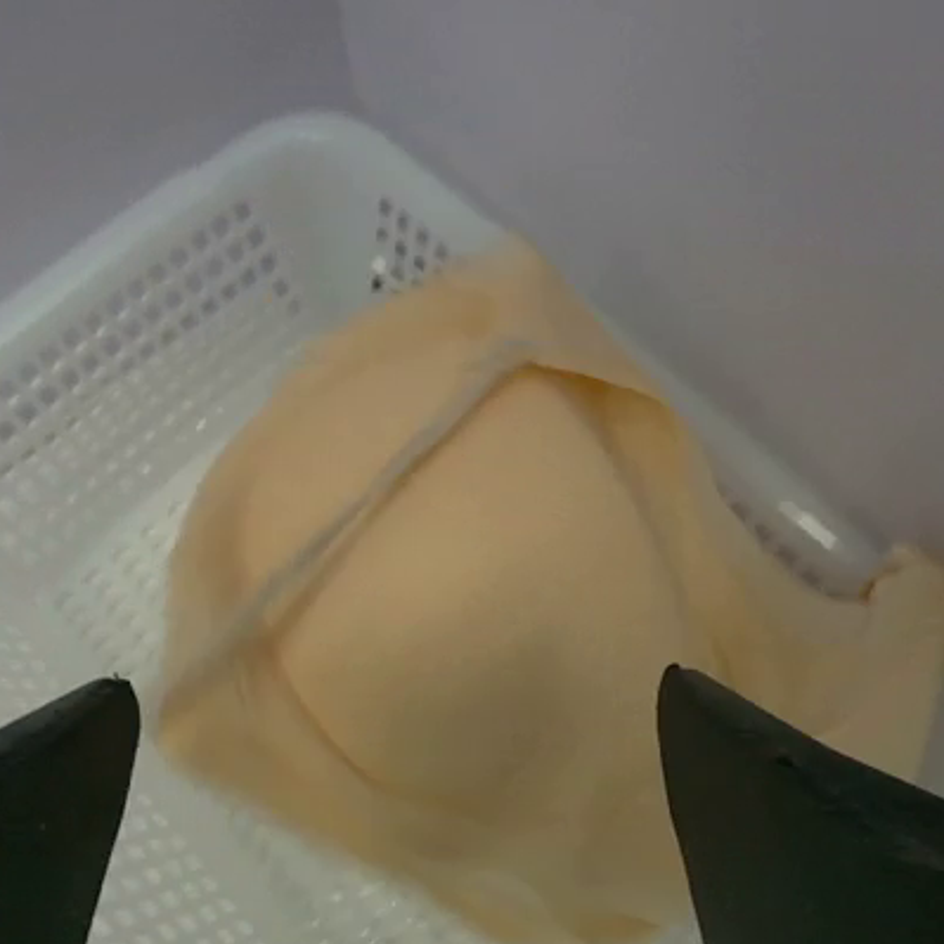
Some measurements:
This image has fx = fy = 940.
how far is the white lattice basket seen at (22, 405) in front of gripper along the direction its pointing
The white lattice basket seen at (22, 405) is 18.5 centimeters ahead.

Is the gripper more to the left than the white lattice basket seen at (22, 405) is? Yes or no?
No.

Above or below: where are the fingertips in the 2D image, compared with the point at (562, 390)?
The fingertips appear below the point at (562, 390) in the 2D image.

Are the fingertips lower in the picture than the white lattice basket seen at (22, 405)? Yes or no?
Yes.

